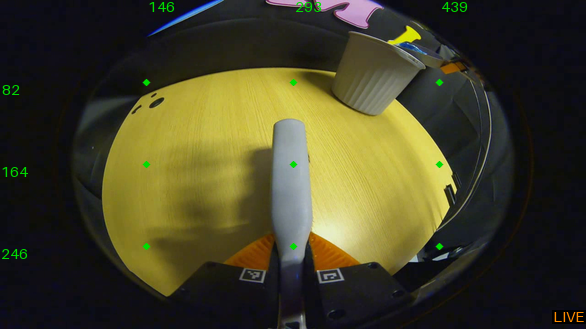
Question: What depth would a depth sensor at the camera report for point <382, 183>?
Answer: 0.217 meters.

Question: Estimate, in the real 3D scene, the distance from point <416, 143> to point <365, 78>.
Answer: 0.264 meters.

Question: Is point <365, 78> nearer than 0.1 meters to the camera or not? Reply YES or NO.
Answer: NO.

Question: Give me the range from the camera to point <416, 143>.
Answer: 0.311 meters.

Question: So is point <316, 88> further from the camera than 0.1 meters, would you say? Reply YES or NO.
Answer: YES.

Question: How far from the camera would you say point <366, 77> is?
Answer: 0.217 meters.

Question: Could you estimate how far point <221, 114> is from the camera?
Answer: 0.220 meters.

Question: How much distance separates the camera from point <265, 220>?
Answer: 0.162 meters.

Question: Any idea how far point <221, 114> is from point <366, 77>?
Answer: 0.297 meters.

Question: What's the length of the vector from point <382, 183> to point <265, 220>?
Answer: 0.200 meters.

